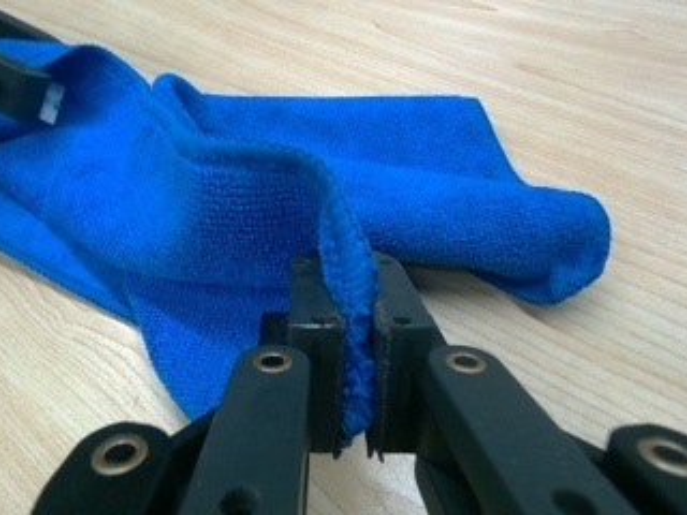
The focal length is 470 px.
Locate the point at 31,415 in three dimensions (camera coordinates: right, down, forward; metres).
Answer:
(-0.103, 0.052, 0.144)

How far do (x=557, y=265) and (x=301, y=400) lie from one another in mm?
120

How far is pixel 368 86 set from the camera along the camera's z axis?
253 mm

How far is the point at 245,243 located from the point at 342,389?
2.64 inches

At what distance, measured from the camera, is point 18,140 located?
0.207 meters

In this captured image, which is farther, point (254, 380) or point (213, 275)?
point (213, 275)

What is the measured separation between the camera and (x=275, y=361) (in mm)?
73

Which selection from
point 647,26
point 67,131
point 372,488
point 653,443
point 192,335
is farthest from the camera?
point 647,26

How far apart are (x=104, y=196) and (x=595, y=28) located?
0.927 feet

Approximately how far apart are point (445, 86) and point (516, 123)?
1.71 inches

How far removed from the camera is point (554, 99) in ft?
0.791

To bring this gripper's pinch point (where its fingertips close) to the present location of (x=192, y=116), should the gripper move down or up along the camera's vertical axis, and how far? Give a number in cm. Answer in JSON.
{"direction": "up", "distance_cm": 7.2}

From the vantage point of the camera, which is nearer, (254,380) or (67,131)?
(254,380)

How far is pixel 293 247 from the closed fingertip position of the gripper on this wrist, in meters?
0.026

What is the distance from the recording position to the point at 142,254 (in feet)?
0.525

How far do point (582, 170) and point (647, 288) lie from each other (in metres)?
0.061

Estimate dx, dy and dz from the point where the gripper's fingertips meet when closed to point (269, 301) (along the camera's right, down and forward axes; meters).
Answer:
(-0.023, 0.008, 0.042)

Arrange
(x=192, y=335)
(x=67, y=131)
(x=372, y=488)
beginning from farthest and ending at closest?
(x=67, y=131) > (x=192, y=335) > (x=372, y=488)

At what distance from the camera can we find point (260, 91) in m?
0.254

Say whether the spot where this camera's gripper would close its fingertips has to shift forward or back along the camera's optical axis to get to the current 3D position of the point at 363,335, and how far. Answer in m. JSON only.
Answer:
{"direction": "back", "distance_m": 0.027}

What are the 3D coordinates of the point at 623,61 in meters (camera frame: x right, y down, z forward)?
(0.147, -0.104, 0.261)

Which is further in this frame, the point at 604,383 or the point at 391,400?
the point at 604,383

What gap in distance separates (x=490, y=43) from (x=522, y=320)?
0.600 ft

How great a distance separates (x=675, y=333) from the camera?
0.534ft

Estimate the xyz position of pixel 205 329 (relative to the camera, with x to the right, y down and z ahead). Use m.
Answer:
(-0.048, 0.025, 0.156)

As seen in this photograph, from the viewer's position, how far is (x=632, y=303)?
17.0 centimetres

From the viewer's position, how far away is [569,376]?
0.505ft
